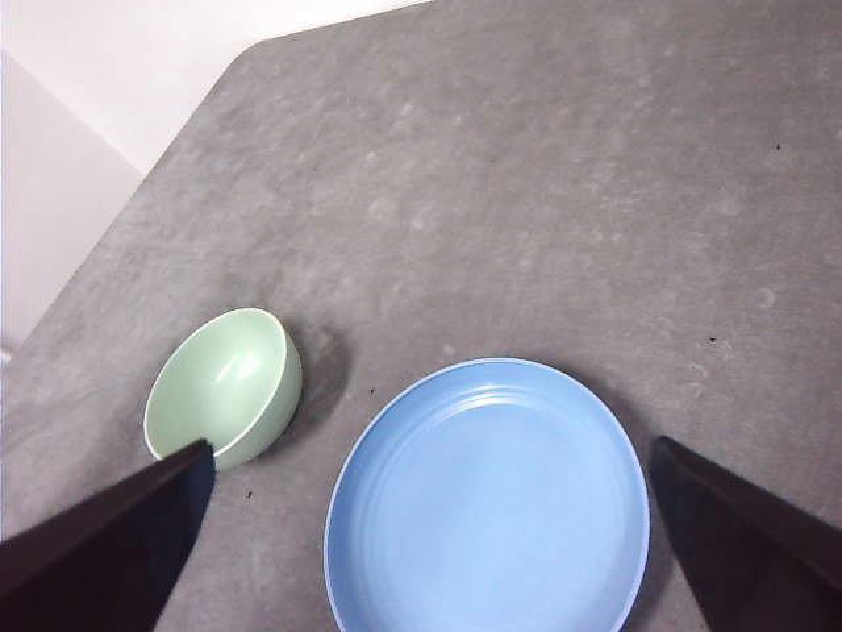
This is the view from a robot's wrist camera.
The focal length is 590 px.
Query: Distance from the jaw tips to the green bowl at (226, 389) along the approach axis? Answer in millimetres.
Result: Estimated 364 mm.
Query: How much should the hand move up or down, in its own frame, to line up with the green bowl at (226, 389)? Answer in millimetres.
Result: You'd move 181 mm down.
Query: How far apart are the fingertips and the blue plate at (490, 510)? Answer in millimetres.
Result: It's 256 mm.
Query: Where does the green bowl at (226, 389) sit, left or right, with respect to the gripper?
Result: The answer is left.
